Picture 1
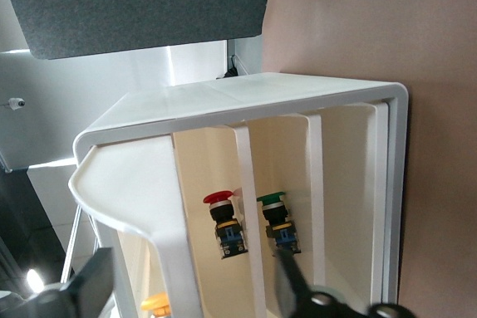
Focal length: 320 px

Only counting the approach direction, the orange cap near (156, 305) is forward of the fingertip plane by 2.0 in.
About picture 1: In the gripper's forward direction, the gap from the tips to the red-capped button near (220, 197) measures 9.1 in.
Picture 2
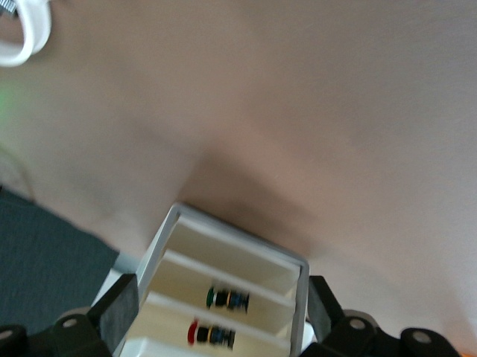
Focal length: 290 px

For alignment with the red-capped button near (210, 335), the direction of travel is left.
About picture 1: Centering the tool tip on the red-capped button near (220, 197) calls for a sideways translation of 0.7 in right.
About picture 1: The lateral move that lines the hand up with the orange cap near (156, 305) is 1.1 in left.
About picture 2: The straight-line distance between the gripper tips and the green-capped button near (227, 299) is 15.6 in.
